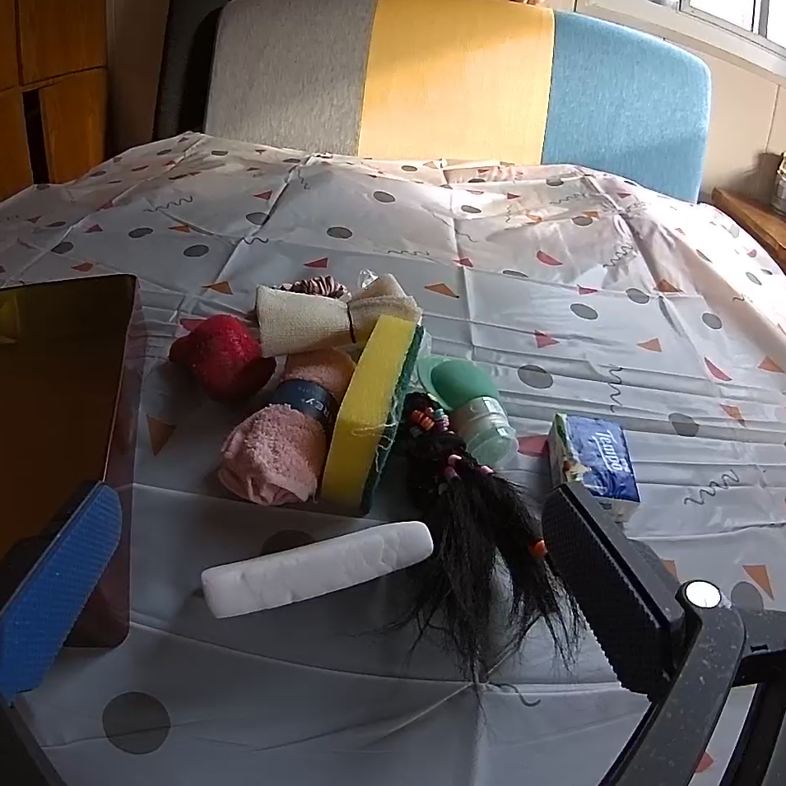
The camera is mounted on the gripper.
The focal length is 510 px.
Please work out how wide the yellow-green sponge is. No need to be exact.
1 inch
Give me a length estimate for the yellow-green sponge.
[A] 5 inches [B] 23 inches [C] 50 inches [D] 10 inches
A
